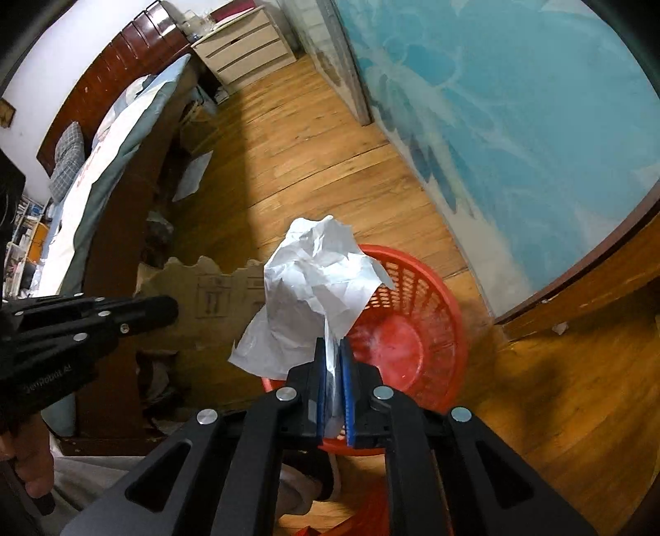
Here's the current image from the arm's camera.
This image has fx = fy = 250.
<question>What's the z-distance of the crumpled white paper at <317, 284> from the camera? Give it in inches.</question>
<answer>About 5.0 inches.</answer>
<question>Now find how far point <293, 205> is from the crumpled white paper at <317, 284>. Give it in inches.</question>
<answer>About 27.1 inches.</answer>
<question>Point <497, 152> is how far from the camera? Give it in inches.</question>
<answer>Looks like 10.2 inches.</answer>
